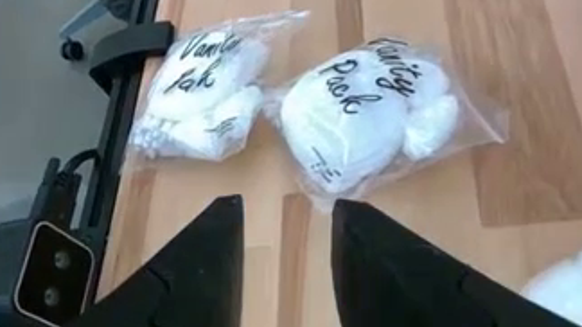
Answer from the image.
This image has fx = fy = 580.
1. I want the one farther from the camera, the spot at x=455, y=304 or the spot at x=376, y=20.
The spot at x=376, y=20.
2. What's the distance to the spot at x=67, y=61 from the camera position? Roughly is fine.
1710 millimetres.
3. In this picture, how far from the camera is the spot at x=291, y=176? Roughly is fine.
290 millimetres.
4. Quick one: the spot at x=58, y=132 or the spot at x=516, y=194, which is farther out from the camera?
The spot at x=58, y=132.
